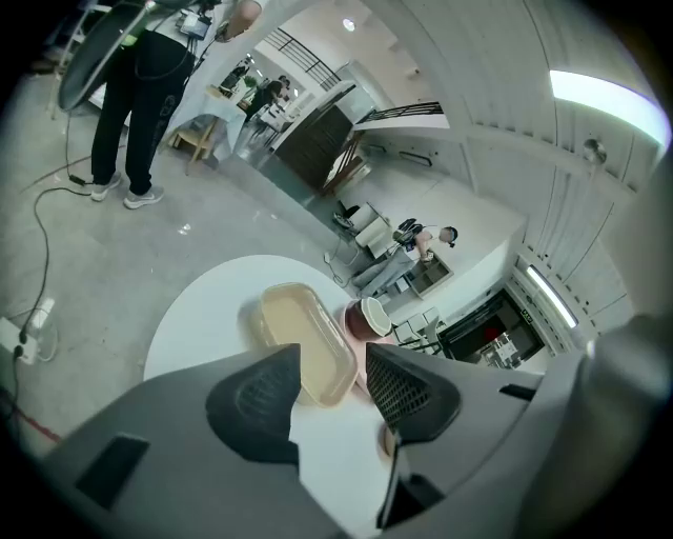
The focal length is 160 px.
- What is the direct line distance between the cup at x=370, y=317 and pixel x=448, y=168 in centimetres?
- 446 cm
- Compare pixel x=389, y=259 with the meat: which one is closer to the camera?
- No meat in view, so I can't say.
